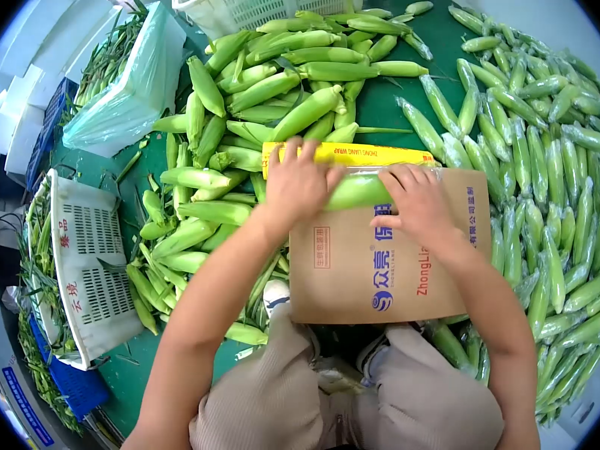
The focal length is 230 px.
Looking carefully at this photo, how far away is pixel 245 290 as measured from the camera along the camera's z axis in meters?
0.287

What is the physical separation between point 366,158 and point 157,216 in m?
0.583

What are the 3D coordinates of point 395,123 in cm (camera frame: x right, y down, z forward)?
(29.0, -31.1, 61.3)

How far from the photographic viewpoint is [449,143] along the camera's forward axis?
52.5cm

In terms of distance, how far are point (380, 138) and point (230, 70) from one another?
0.500m

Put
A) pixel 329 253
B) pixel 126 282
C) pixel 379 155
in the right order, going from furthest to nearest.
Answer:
pixel 126 282 → pixel 379 155 → pixel 329 253

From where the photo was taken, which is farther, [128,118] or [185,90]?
[185,90]

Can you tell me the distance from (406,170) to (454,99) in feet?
1.893

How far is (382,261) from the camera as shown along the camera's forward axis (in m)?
0.404

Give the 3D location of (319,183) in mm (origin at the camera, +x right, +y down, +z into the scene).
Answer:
(29, -61, 338)

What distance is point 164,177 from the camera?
0.565 m

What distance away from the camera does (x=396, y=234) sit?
0.401m

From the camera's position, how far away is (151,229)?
647 mm

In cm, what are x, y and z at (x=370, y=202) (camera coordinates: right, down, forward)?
(12.2, -4.0, 38.7)

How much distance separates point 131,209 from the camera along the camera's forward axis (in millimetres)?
731

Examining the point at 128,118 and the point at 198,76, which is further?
the point at 128,118

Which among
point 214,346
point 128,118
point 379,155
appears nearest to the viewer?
point 214,346

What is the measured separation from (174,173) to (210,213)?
0.156m

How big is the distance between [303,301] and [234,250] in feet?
0.615

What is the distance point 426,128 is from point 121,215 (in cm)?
114.3

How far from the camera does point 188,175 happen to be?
0.527 meters

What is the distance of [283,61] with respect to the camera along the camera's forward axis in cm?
46.8
